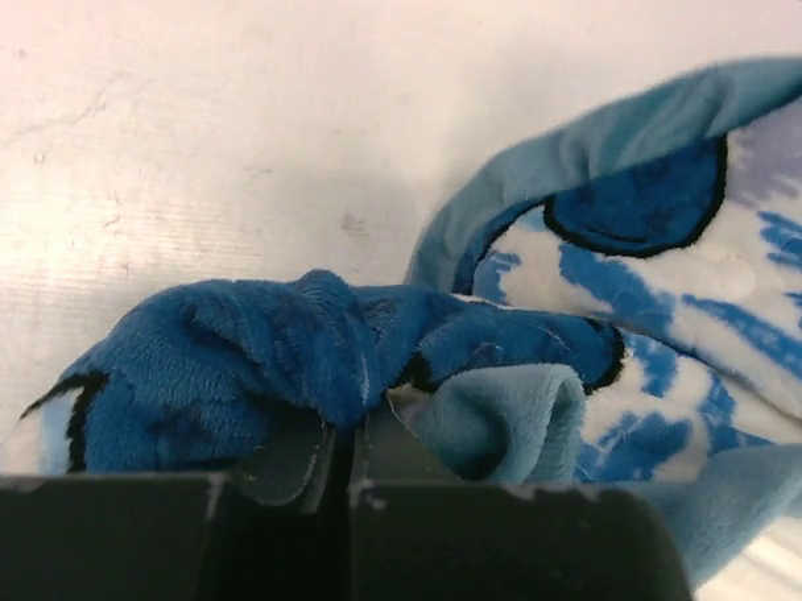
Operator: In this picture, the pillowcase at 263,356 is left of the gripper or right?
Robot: left
